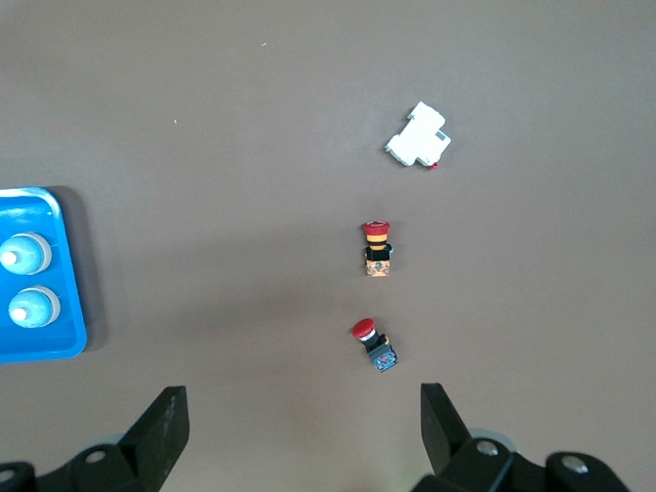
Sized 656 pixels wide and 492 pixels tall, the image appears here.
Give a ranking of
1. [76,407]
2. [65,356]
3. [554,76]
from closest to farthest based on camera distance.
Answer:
[554,76] < [65,356] < [76,407]

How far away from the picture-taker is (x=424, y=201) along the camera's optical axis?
58.6cm

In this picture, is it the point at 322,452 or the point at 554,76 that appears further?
the point at 322,452

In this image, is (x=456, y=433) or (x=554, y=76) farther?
(x=554, y=76)

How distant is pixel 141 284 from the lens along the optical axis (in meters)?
0.617

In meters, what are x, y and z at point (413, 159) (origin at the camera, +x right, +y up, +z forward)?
(0.114, 0.120, 0.541)

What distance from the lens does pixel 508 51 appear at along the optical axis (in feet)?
1.791

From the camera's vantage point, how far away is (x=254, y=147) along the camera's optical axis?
1.890ft

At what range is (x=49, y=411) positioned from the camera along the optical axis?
0.660m

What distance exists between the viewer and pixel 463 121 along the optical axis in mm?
564

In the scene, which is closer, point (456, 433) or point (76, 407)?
point (456, 433)

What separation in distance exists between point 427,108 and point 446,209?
149mm

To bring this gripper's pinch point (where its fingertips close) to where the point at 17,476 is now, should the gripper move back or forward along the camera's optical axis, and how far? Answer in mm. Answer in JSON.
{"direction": "back", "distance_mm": 69}

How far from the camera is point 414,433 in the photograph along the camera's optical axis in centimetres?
65.5

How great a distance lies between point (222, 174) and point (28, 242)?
0.301 metres

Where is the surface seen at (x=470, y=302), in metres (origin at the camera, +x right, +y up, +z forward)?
(0.217, -0.085, 0.612)

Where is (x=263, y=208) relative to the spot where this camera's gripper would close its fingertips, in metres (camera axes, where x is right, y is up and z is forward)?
(-0.088, 0.118, 0.428)

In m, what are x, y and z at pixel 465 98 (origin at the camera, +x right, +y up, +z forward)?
(0.192, 0.211, 0.559)

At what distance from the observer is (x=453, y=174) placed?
0.578 metres

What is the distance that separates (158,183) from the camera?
1.929 feet

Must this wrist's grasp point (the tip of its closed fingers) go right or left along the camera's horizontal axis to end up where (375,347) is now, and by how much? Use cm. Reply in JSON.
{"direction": "right", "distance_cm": 7.9}

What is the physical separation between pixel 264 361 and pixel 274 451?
0.542 ft

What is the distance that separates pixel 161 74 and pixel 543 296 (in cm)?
65.6

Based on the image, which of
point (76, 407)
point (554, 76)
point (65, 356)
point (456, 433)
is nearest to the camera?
point (456, 433)

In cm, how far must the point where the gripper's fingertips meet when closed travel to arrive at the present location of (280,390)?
51.6

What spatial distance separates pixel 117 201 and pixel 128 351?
0.241m

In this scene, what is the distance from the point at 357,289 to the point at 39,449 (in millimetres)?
611
